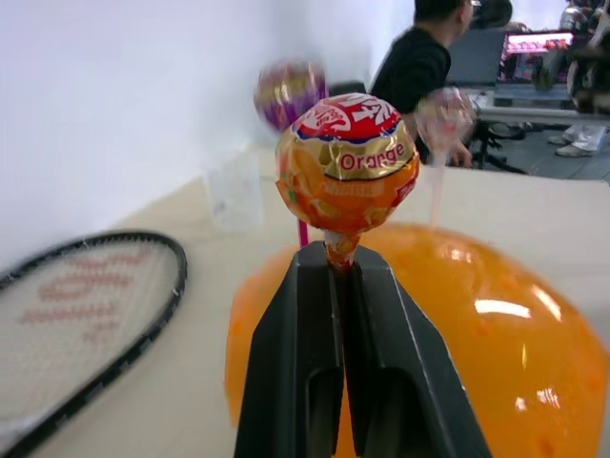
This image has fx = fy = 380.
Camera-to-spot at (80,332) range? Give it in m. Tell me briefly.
Approximately 0.397 m.
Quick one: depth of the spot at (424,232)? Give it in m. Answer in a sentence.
The depth is 0.174 m.
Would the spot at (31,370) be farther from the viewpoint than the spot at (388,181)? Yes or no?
Yes
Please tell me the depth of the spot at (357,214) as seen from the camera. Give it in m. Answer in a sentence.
It's 0.074 m away.
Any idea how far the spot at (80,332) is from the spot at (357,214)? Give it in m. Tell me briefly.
roughly 0.422 m
